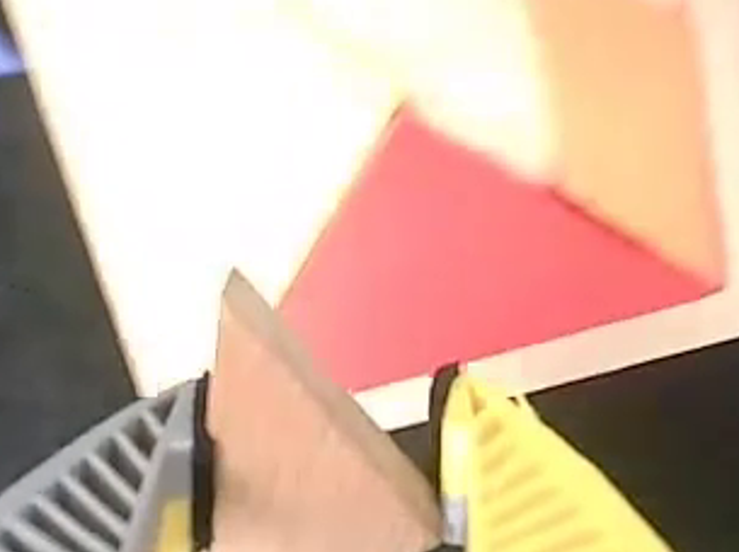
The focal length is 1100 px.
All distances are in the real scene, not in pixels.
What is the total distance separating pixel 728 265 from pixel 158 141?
104 millimetres

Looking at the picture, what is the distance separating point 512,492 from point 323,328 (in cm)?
9.5

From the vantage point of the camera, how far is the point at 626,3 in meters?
0.189

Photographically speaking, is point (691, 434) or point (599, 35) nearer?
point (599, 35)

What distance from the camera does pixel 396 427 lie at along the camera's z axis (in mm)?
210

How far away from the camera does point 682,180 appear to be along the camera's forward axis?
0.650 ft

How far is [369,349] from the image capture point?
0.667 feet

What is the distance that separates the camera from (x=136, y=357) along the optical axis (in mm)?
202

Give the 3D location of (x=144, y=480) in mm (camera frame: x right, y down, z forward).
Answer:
(-22, 20, 106)

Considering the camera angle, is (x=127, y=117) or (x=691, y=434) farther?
(x=691, y=434)

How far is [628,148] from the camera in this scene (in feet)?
0.642

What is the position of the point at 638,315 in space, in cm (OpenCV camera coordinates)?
(4.9, 0.7, 20.5)

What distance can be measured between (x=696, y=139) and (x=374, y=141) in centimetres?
5.6

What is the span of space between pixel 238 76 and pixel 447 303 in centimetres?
5.5

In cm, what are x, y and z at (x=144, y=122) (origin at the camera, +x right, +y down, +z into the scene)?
(-3.9, -2.7, 18.8)

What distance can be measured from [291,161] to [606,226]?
0.057 m

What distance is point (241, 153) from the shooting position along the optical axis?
0.191 m

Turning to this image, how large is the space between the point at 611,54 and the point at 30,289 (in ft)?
0.368

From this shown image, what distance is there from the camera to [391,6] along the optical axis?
0.610ft

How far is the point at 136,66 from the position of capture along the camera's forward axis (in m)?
0.185
